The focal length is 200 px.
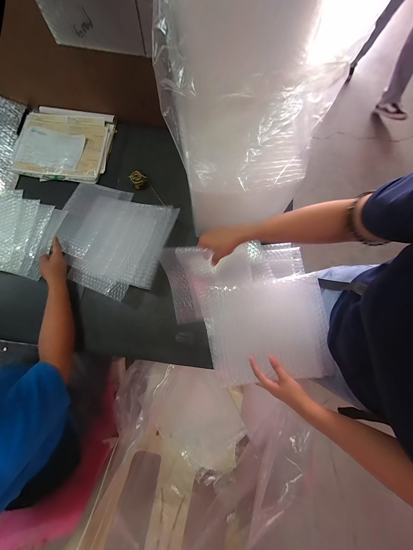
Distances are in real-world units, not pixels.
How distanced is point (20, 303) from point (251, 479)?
101.7cm

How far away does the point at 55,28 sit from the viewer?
480mm

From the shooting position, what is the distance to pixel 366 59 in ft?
5.501

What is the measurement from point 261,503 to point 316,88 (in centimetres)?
100.4

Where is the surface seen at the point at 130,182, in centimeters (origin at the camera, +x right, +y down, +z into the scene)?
(-26.7, -32.5, 67.8)

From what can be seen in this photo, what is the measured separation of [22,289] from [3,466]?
45.0 centimetres

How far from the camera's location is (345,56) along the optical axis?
350 mm

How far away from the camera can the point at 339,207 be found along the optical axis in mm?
331

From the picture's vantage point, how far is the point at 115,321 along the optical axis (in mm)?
566

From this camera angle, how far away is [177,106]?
36.2 cm

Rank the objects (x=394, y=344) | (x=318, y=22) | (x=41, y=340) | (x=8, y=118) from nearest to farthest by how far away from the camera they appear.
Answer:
(x=394, y=344), (x=318, y=22), (x=41, y=340), (x=8, y=118)

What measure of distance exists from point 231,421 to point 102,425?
49.1cm

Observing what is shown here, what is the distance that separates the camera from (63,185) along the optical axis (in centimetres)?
73.3

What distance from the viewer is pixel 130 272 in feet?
1.804

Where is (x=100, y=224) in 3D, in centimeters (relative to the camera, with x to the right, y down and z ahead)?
(-32.6, -15.7, 59.6)

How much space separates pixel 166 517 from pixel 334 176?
2.153 m

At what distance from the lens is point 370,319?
0.286m

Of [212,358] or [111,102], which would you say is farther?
[111,102]

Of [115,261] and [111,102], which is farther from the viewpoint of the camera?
[111,102]

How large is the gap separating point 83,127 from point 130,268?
583 mm

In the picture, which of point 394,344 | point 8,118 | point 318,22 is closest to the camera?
point 394,344

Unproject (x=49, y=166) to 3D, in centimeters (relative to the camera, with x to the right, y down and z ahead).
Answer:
(-55.1, -37.9, 67.0)

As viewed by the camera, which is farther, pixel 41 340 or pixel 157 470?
pixel 157 470
